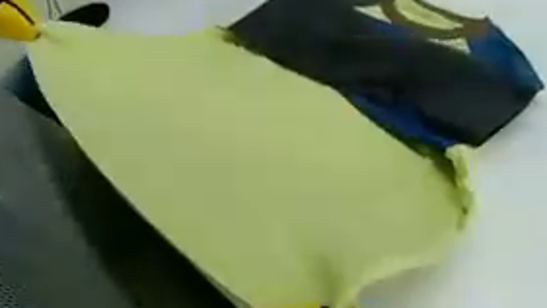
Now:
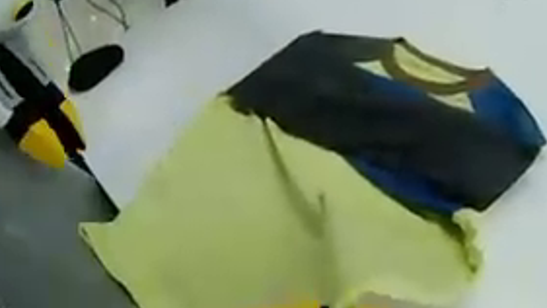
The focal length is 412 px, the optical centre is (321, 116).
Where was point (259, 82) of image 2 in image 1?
[258, 21]
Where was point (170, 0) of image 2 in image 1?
out of view
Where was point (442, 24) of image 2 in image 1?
out of view
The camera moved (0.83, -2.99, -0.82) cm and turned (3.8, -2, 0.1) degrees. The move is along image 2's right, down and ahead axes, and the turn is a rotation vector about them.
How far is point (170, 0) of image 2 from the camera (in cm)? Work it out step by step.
Same point in image 1: out of view, so can't triangulate
Depth by eye ≈ 95.1 cm
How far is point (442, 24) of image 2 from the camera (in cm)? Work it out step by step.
Same point in image 1: out of view, so can't triangulate
Depth by eye ≈ 54.1 cm
